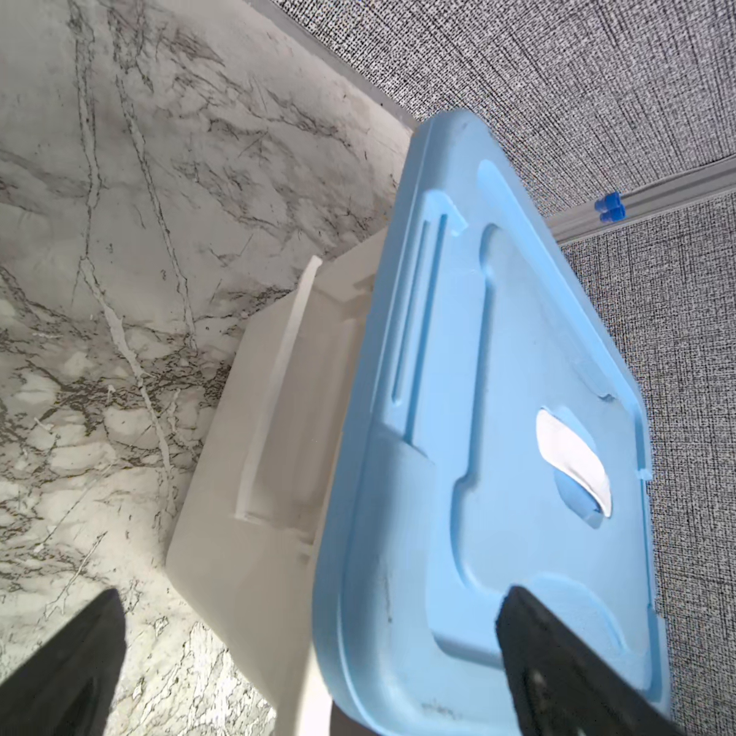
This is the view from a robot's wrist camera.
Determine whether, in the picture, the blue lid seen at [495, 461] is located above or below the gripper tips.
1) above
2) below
1
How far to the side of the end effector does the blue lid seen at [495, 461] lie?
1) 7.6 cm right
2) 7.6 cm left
1
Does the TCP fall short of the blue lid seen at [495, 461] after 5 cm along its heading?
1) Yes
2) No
1
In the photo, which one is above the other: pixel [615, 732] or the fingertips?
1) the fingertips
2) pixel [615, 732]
1
